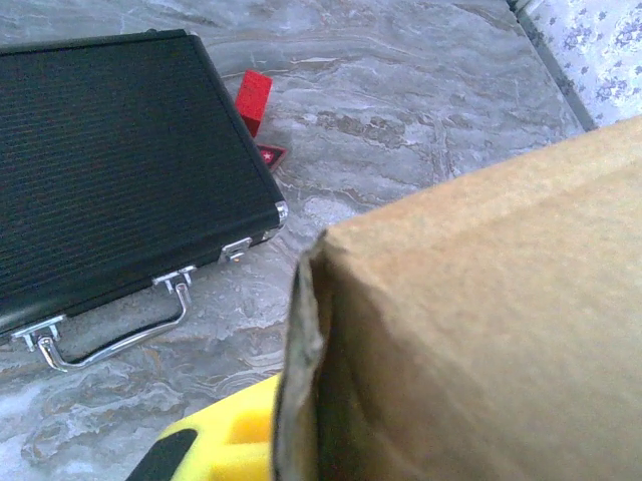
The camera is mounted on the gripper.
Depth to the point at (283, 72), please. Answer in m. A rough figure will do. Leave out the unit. 0.47
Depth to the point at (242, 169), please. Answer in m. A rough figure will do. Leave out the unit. 0.33
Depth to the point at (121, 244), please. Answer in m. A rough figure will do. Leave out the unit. 0.27
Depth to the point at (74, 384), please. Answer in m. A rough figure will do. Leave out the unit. 0.29
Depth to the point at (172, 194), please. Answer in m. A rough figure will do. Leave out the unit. 0.30
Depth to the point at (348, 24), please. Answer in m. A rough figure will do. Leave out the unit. 0.54
